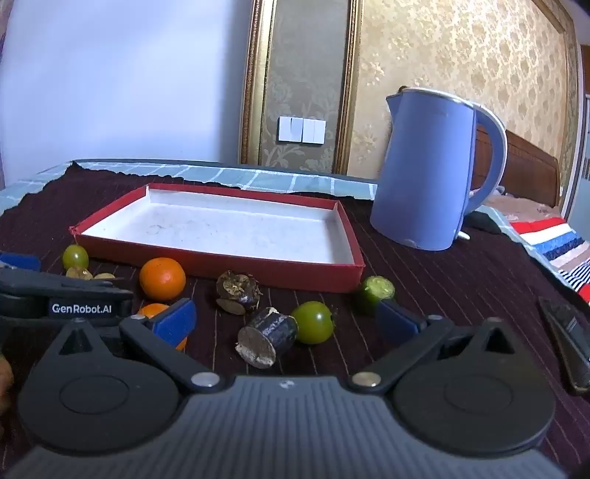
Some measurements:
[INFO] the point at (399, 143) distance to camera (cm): 36.1
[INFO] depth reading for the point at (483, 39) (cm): 91.4
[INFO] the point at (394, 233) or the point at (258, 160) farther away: point at (258, 160)
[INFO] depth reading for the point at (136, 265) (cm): 25.7
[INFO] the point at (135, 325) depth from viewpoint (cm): 7.8
